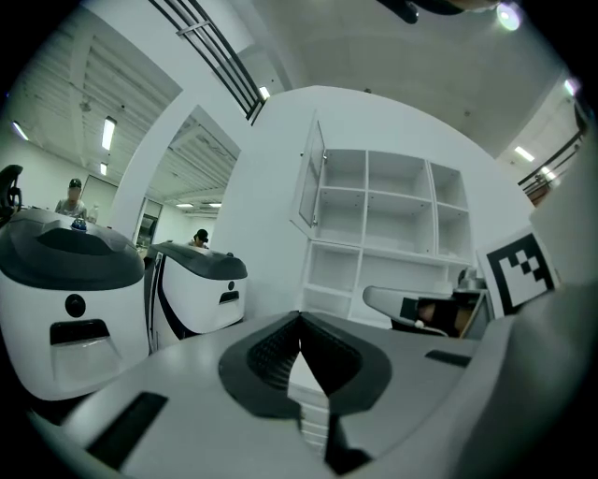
Range to point [340, 129]? Measure in centimeters. Number only.
118.0
What's the range from the camera to point [380, 151]? Measure in centimeters. Number only.
74.6
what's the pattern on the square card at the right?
black and white blocky fiducial marker
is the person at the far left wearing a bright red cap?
No, the cap is dark, not bright red.
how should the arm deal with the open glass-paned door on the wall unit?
Push gently on its frame rather than the pane and swing it slowly on its hinges.
I'd like the distance from the camera to point [201, 300]. Measure in centimeters. Number only.
57.2
Could you check which is nearer to the camera, the cabinet door at [311, 182] or point [221, 156]?
cabinet door at [311, 182]
